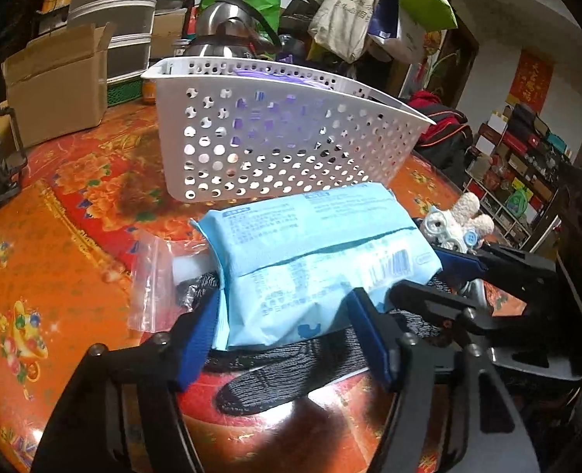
> Quick sanity check: the surface at (128, 130) more than 20 inches out from the camera?
no
> Give me the range from the camera to the surface at (379, 419).
Somewhere near 4.6 inches.
> Does the surface at (423, 114) sit beyond the 20 inches mark from the camera?
yes
> Which sits closer to the camera, the surface at (327, 278) or the surface at (358, 142), in this frame?
The surface at (327, 278) is nearer.
> Looking at this photo, what's the depth of the surface at (136, 399)?
Somewhere near 3.6 inches.
> what is distance between the surface at (379, 419) and the surface at (327, 278)
It's about 4.3 inches.
